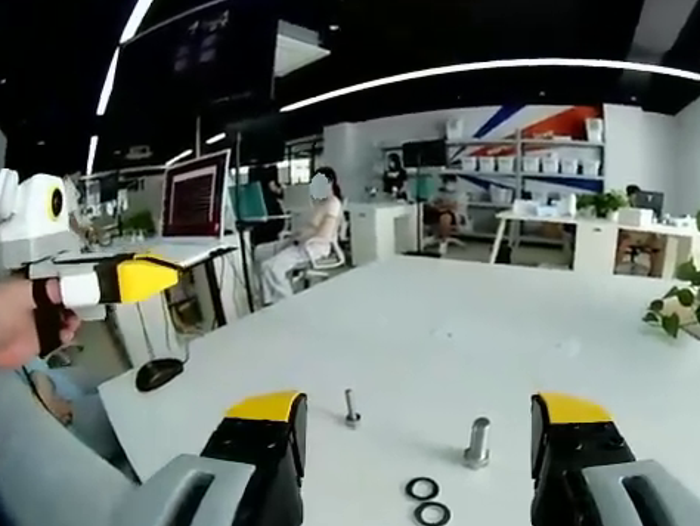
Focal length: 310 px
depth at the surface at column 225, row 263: 6.7 feet.
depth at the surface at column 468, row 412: 1.2 feet.
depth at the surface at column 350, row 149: 17.0 feet.
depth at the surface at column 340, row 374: 1.6 feet.
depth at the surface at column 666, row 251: 5.6 feet.
